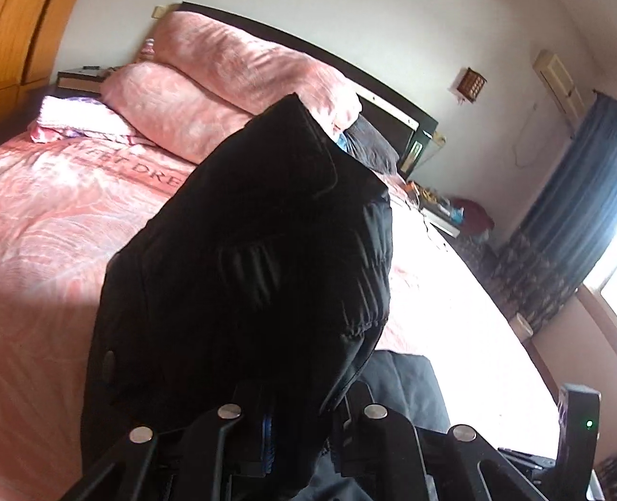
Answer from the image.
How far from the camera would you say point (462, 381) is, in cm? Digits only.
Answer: 46.3
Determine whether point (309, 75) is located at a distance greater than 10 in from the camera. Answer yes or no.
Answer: yes
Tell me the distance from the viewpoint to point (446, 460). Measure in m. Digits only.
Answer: 0.056
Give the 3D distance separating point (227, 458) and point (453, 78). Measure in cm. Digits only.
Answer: 246.6
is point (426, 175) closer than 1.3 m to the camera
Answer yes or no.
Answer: no
